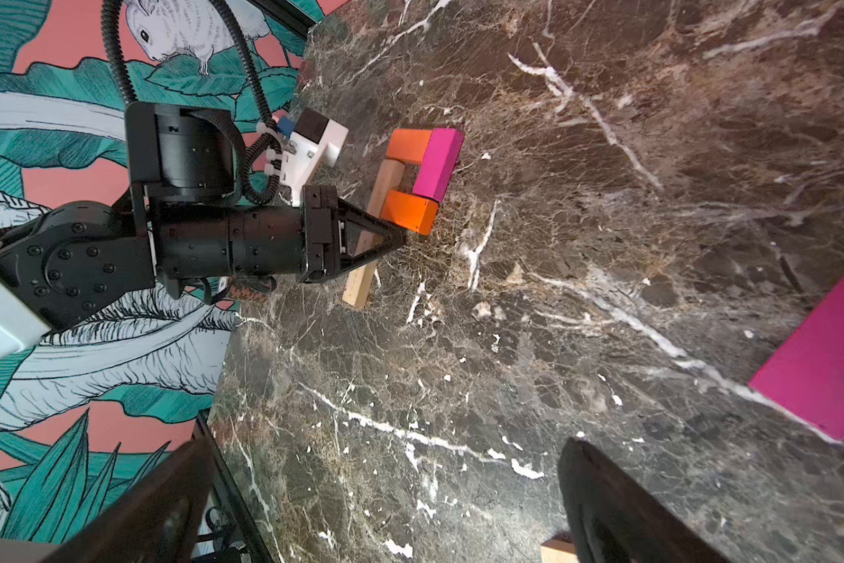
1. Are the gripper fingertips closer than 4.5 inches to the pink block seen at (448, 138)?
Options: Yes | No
No
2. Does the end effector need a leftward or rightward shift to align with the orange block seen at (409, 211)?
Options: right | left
right
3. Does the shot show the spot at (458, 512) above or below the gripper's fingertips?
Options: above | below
below
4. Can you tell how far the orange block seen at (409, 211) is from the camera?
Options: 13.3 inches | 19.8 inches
13.3 inches
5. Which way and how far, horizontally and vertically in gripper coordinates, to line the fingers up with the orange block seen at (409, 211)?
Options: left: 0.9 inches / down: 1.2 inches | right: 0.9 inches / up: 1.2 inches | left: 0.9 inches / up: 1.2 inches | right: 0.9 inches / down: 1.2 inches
right: 0.9 inches / down: 1.2 inches
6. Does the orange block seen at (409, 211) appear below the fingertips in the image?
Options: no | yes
no
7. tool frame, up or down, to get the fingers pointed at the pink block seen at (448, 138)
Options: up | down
up
